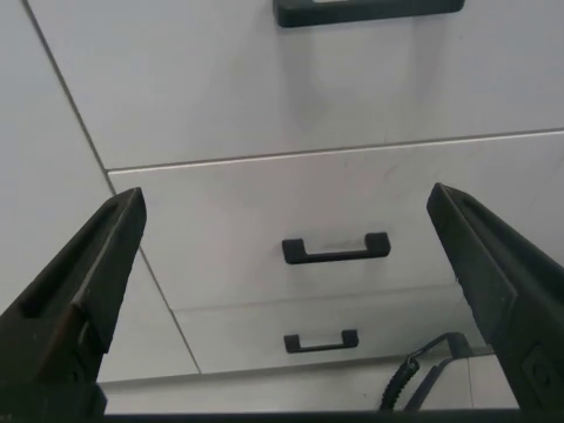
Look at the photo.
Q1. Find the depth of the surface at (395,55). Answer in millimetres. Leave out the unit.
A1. 258

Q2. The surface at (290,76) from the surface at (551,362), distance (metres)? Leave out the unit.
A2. 0.223

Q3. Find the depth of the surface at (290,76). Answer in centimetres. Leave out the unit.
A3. 25.9

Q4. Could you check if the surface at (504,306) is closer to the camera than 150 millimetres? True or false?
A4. True

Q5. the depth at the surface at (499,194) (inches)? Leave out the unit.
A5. 14.9

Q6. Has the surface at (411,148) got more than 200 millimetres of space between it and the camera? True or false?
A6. True

